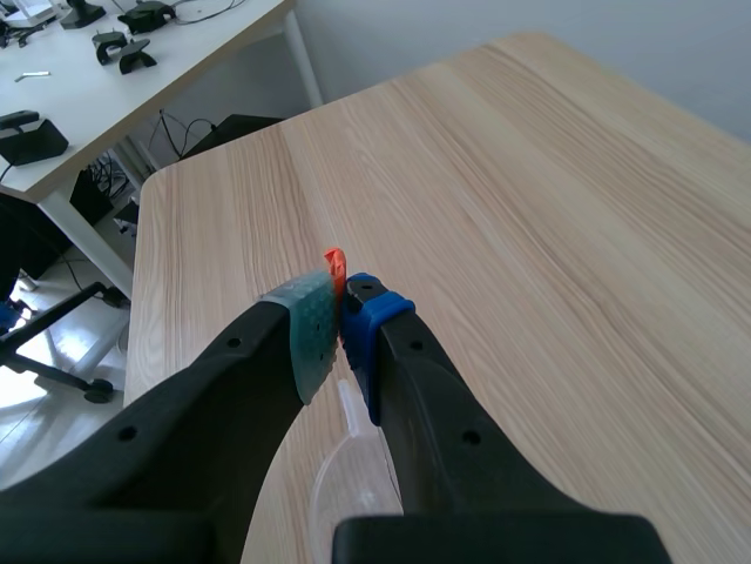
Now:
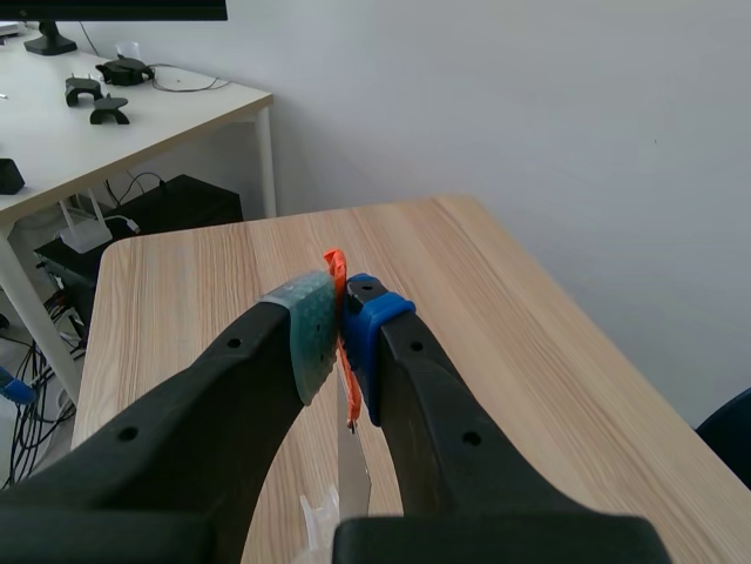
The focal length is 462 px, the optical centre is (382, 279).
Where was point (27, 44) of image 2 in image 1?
[62, 22]
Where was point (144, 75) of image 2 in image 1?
[166, 16]
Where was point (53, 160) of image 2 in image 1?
[92, 116]
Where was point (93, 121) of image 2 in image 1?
[123, 71]
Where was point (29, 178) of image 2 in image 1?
[73, 137]
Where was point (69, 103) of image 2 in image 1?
[102, 62]
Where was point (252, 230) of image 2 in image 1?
[285, 130]
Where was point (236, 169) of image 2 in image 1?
[281, 94]
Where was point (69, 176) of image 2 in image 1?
[107, 126]
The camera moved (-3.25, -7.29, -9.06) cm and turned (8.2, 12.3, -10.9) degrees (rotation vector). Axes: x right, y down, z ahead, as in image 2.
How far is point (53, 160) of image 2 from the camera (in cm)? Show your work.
In image 1: (92, 116)
Lens distortion: small
Without the rotation = (92, 116) rotated by (-8.2, -12.3, 10.9) degrees = (-11, 100)
Parallax in x = -11 - 53 = -64 px
Pixels from centre = -11 - 382 = -393 px
Depth = (focal length * move right - pixels from centre * move ahead) / parallax = (462 * (-3.25) - (-393) * (-9.06)) / (-64) = (-1501.5 - 3560.58) / (-64) = -5062.08 / (-64) = 79.1 cm
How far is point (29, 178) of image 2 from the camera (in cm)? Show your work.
In image 1: (73, 137)
Lens distortion: small
Without the rotation = (73, 137) rotated by (-8.2, -12.3, 10.9) degrees = (-43, 115)
Parallax in x = -43 - 29 = -72 px
Pixels from centre = -43 - 382 = -425 px
Depth = (focal length * move right - pixels from centre * move ahead) / parallax = (462 * (-3.25) - (-425) * (-9.06)) / (-72) = (-1501.5 - 3850.5) / (-72) = -5352 / (-72) = 74.3 cm
